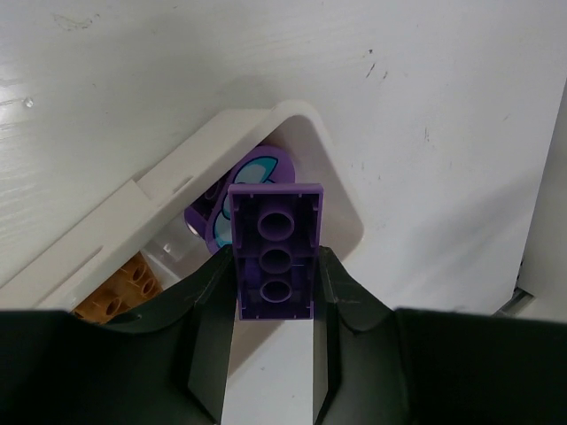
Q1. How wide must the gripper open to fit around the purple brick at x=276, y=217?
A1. That'd be about 1.2 in.

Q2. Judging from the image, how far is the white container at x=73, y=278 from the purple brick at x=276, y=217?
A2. The distance is about 2.9 in.

